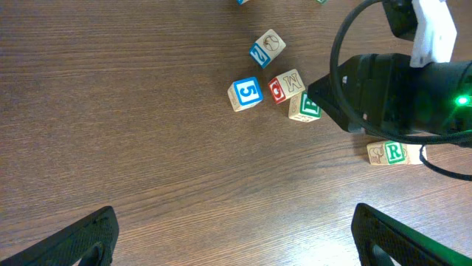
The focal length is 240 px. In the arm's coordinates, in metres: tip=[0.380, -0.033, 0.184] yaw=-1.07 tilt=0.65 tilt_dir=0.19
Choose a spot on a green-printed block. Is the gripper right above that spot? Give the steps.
Green-printed block: at (394, 151)
Going straight down, the gripper lands at: (197, 187)
Gap right in the picture: about 0.261 m
Gap up in the picture: about 0.048 m
Picture right, in the arm's axes = (cos(yaw), sin(yaw)) = (cos(-1.07), sin(-1.07)) = (0.480, -0.877)
Picture up, in the arm's axes = (-sin(yaw), cos(yaw)) = (0.877, 0.480)
Move = gap right * picture right + gap up * picture up = 0.261 * (0.480, -0.877) + 0.048 * (0.877, 0.480) = (0.167, -0.206) m
Target = tip + move = (0.380, -0.033) + (0.167, -0.206) = (0.547, -0.239) m
Length of the move = sqrt(0.167^2 + (-0.206)^2) = 0.265 m
Lined up (within 0.02 m)? 0.265 >= 0.02, so no
